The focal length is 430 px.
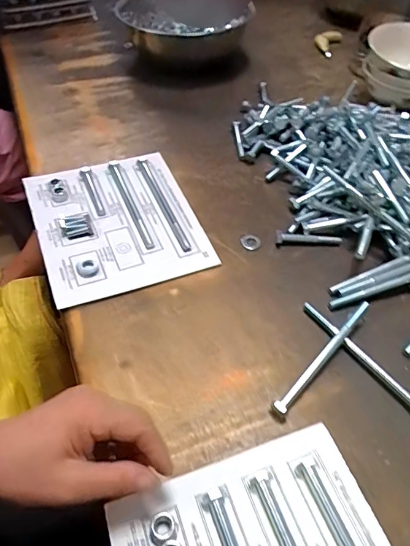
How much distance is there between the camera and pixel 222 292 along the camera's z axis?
0.48 metres

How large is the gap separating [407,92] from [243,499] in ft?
2.16

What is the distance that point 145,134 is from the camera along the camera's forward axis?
668 mm

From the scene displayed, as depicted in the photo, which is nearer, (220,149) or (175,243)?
(175,243)

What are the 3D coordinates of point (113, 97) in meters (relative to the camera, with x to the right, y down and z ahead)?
(-0.158, -0.304, 0.739)

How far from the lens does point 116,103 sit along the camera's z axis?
0.73m

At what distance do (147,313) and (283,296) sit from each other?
0.15m

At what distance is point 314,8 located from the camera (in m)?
1.07

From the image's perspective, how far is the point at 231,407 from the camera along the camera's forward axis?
39.5cm

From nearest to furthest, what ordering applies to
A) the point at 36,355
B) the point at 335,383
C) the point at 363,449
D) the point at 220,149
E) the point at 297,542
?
the point at 297,542, the point at 363,449, the point at 335,383, the point at 220,149, the point at 36,355

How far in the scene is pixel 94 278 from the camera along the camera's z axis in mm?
478

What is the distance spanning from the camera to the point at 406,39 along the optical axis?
2.343ft

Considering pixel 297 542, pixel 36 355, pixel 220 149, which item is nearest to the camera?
pixel 297 542

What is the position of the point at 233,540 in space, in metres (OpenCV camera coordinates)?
(0.020, 0.192, 0.306)

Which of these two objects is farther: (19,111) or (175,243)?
(19,111)

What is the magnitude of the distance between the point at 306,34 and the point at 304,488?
3.215 ft

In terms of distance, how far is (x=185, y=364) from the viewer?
0.42 meters

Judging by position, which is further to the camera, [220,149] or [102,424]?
[220,149]

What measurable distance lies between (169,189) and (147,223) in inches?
2.99

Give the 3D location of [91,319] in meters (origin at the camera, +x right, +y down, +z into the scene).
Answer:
(-0.120, 0.049, 0.452)

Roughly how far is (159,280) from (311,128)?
0.33 m

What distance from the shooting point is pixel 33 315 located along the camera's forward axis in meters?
0.83

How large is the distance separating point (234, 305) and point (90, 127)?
39.9 centimetres
